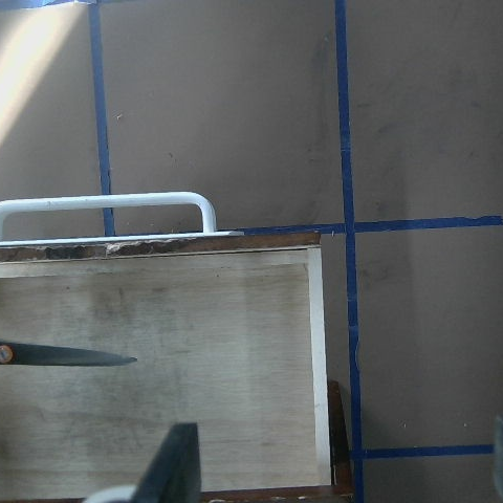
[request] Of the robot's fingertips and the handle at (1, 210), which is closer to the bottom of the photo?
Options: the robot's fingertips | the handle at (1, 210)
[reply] the robot's fingertips
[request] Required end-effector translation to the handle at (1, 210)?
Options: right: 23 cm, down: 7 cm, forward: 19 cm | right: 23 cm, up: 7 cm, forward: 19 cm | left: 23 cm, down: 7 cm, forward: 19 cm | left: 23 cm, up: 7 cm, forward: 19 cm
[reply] left: 23 cm, up: 7 cm, forward: 19 cm
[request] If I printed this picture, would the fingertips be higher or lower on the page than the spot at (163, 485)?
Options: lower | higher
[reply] higher
